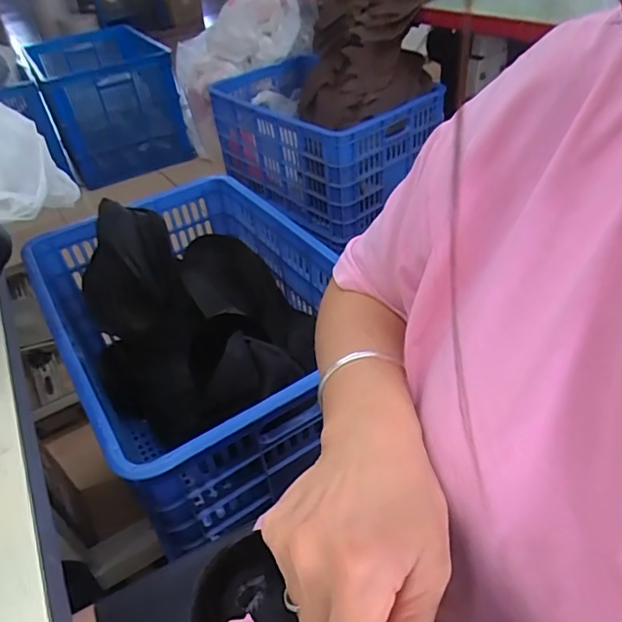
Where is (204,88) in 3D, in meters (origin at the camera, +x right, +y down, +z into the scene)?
(-0.321, -0.671, 1.510)

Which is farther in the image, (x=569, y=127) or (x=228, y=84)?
(x=228, y=84)

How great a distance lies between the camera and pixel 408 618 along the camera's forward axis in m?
0.19

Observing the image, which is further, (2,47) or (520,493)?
(2,47)

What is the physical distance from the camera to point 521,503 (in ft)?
0.70

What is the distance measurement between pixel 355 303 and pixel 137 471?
1.054ft

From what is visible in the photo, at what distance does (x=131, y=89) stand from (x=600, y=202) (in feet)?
7.86

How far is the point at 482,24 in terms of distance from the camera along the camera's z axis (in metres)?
1.25

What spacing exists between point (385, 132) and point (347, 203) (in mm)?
203

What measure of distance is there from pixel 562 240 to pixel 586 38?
0.09 metres

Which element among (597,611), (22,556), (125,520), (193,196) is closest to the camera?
(597,611)

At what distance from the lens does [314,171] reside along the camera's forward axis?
126.4 cm

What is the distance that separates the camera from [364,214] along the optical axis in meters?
1.38

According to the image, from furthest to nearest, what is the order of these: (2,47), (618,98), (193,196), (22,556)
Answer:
1. (2,47)
2. (193,196)
3. (22,556)
4. (618,98)

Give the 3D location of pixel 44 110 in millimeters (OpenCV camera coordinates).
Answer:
(-1197, -902, 2250)

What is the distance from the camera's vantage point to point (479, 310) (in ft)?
0.81

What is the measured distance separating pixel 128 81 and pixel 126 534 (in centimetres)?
194.8

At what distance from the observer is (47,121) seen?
90.85 inches

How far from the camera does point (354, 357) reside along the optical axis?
308 millimetres

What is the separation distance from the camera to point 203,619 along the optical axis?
257mm

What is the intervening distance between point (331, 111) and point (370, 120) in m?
0.23

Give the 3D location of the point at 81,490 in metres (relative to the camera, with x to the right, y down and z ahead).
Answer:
(-0.548, 0.430, 1.194)

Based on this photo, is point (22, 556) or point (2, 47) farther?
point (2, 47)
